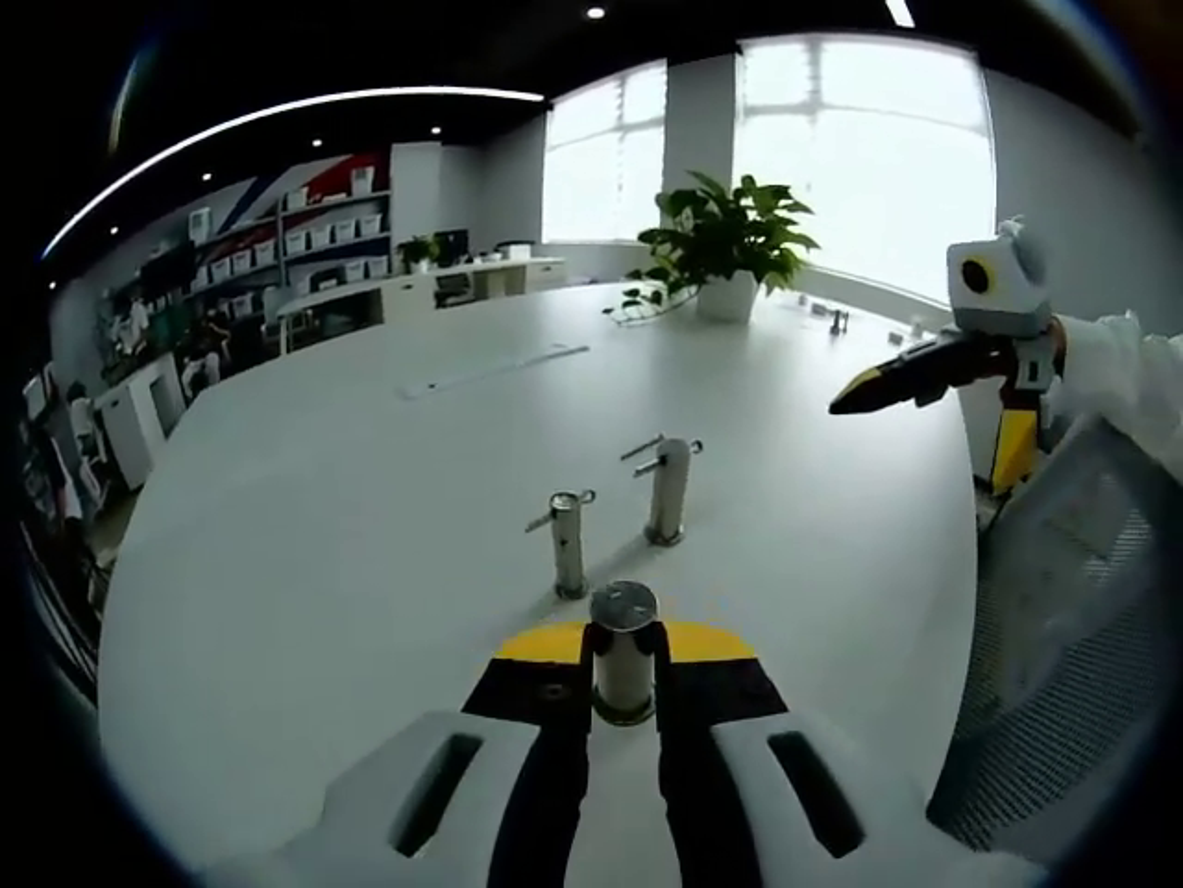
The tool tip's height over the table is 63 millimetres.
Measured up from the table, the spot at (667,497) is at 36 millimetres.
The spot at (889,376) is 109 millimetres above the table.
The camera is 173 millimetres above the table.
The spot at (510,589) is 0 millimetres above the table.
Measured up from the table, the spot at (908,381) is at 110 millimetres.
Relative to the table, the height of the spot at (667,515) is 23 millimetres.
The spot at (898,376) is 111 millimetres above the table.
